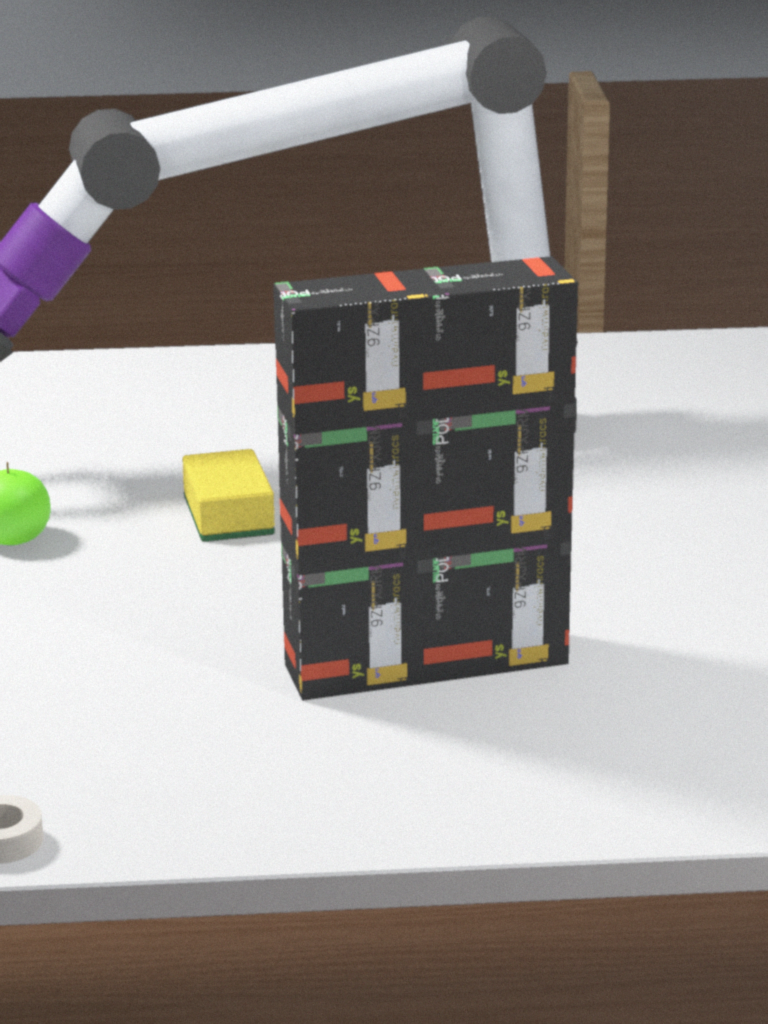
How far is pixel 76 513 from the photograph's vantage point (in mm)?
2167

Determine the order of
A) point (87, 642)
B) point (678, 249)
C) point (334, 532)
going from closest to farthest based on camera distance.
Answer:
1. point (334, 532)
2. point (87, 642)
3. point (678, 249)

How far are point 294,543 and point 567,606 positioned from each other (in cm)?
21.7

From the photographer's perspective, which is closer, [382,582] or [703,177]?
[382,582]

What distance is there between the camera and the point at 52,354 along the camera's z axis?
98.46 inches

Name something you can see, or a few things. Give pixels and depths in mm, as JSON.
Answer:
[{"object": "box", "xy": [425, 473], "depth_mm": 1818}]

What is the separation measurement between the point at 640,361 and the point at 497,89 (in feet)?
1.385

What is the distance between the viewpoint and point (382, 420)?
1792 millimetres

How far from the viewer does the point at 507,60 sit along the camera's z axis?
6.979 feet

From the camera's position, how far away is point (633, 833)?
1.702 meters

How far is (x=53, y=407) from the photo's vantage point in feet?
7.804

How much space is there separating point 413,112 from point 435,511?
1.520 feet

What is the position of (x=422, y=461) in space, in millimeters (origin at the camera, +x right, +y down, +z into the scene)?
(27, -36, 1813)

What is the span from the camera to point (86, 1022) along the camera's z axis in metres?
2.893

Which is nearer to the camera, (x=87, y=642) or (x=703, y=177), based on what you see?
(x=87, y=642)

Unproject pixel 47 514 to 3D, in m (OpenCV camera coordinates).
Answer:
(-0.276, 0.002, 2.099)

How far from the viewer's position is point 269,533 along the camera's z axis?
2.123 meters

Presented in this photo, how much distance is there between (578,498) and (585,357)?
328 mm
